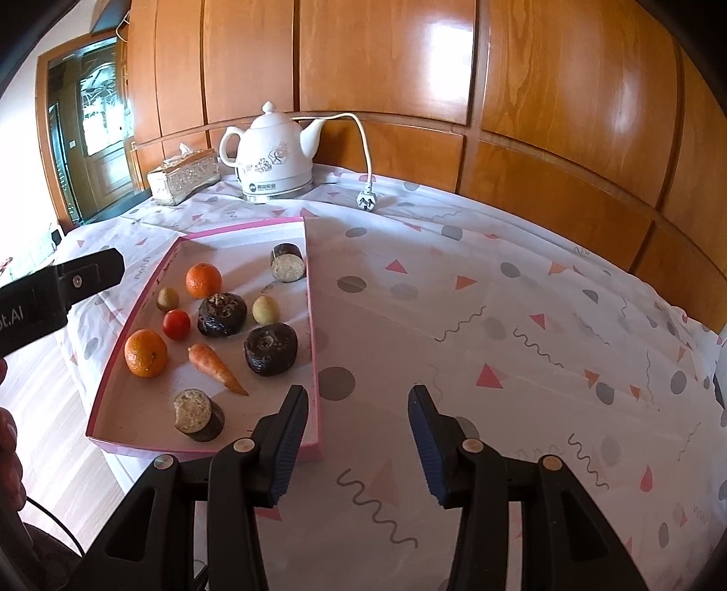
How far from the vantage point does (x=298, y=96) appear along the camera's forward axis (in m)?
0.468

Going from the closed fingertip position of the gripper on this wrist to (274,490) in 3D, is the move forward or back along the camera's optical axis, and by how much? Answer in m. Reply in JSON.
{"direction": "back", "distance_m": 0.065}

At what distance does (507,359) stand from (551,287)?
165mm

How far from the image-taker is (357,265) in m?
0.316

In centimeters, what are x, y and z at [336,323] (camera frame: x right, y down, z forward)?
(-1.9, 0.5, 24.9)

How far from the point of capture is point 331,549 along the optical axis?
4.66 inches

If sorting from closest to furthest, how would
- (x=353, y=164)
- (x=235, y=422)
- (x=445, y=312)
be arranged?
(x=235, y=422), (x=445, y=312), (x=353, y=164)

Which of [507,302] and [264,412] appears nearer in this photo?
[264,412]

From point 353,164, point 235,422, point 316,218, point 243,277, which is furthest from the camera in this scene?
point 353,164

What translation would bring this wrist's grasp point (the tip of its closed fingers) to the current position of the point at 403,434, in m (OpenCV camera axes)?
(0.030, 0.044, 0.048)

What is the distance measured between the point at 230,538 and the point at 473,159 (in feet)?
1.755

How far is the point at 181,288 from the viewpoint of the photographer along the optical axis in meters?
0.279

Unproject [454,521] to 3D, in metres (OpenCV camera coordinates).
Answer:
(0.060, 0.126, 0.131)

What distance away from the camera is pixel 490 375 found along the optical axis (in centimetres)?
21.7

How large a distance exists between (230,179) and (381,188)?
0.397 metres

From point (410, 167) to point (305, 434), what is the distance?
482 mm

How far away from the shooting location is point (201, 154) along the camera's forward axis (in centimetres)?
52.5

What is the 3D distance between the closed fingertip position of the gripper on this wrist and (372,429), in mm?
65

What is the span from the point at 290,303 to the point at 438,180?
0.374 metres

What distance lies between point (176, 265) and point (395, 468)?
0.345 metres

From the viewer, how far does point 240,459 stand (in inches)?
2.65

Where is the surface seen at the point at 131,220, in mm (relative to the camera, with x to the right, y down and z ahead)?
(-547, -235, 481)

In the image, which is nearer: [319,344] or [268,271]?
[319,344]

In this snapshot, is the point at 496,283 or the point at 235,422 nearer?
the point at 235,422

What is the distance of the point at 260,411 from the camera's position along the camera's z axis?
0.181m

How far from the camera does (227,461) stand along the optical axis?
66mm

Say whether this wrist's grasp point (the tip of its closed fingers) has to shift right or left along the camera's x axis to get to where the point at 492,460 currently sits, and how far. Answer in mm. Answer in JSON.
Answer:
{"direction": "right", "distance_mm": 39}
